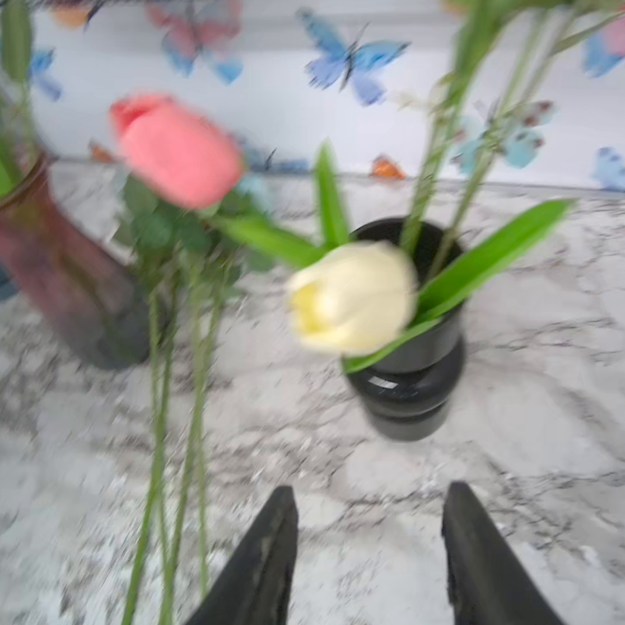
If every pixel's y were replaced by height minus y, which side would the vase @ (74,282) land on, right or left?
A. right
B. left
B
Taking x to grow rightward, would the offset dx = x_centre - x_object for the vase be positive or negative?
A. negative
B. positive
B
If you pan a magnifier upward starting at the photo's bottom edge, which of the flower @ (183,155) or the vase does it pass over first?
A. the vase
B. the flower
A
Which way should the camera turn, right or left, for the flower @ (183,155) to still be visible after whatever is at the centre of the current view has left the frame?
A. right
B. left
B
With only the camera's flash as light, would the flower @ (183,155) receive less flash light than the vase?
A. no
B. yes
A
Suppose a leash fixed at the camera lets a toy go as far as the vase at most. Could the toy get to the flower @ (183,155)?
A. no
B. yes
B
